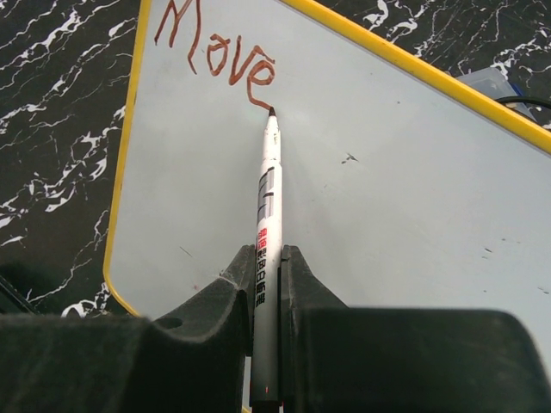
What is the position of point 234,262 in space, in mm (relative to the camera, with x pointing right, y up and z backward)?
(-13, -18, -121)

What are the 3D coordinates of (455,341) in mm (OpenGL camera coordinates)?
(16, -12, -32)

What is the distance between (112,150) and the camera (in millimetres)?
407

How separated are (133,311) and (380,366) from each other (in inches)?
12.54

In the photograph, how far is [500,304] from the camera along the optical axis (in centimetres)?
16.2

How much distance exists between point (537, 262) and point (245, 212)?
143mm

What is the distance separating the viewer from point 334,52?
157 mm

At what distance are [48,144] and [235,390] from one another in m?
0.432

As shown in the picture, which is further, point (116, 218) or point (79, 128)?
point (79, 128)

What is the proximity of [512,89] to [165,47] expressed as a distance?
358 millimetres

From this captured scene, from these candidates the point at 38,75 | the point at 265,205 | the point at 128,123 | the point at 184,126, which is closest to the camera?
the point at 265,205

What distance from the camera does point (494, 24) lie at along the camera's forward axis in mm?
479

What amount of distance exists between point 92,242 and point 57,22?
300 mm

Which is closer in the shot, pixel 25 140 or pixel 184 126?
pixel 184 126

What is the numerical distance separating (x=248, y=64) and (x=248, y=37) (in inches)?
0.46

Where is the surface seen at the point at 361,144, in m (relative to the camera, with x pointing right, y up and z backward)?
(0.038, 0.028, -0.166)

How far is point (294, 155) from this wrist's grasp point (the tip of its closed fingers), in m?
0.058

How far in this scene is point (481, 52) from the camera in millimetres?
460

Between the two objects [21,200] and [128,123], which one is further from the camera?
[21,200]

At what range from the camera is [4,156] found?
1.325 feet

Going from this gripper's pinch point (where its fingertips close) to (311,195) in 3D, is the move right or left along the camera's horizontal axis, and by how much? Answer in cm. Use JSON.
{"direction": "right", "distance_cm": 2.0}

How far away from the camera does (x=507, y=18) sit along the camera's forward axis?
0.483 m

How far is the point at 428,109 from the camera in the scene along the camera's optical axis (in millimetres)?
147

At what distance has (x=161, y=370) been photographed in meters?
0.036

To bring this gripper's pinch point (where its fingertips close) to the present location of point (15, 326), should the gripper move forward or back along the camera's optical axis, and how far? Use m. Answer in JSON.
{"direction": "back", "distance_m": 0.115}

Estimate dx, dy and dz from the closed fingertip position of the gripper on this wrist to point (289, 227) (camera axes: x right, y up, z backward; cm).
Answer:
(1.0, 0.8, -5.5)

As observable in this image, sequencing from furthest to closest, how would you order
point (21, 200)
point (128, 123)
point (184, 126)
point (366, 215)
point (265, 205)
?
1. point (21, 200)
2. point (128, 123)
3. point (184, 126)
4. point (366, 215)
5. point (265, 205)
